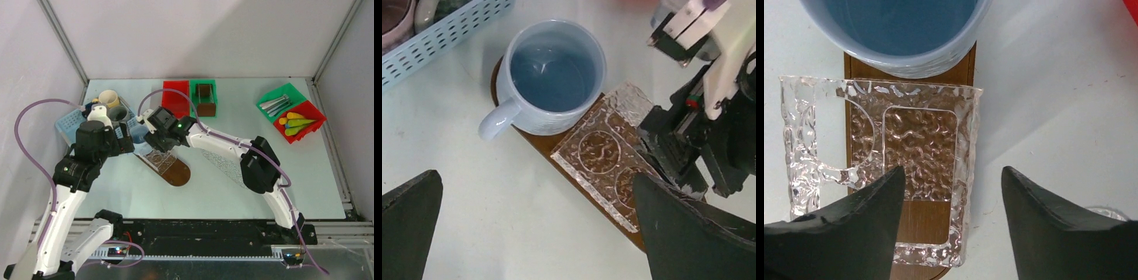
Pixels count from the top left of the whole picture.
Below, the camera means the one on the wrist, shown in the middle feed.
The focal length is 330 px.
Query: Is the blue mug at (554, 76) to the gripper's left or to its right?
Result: For the blue mug at (554, 76), it's right.
